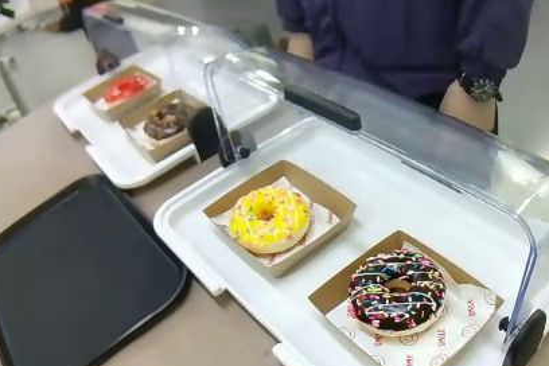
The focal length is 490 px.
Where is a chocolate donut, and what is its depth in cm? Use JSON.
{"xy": [397, 288], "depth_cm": 47.8}
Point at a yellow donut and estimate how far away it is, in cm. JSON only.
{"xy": [269, 224], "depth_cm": 54.1}
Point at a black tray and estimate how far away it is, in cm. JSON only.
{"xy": [77, 277], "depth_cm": 56.9}
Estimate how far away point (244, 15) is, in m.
2.163
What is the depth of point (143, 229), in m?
0.617
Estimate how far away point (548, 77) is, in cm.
255.8
